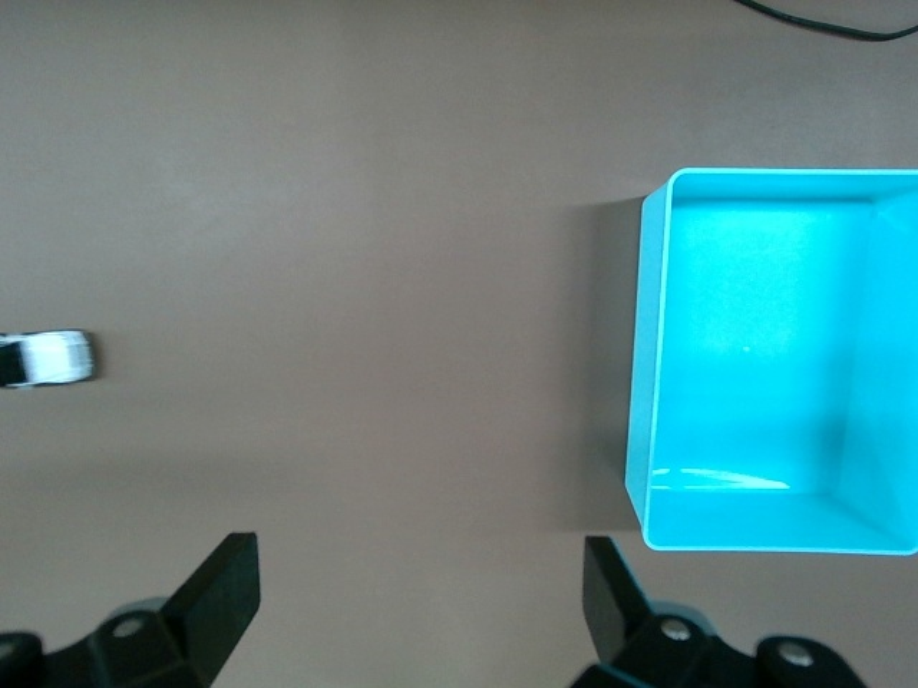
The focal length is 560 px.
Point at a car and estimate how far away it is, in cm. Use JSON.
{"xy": [46, 360], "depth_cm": 54.3}
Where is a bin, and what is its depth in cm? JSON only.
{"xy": [649, 360], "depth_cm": 48.9}
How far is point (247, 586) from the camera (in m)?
0.144
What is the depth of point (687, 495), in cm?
57.0
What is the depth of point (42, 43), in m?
0.529
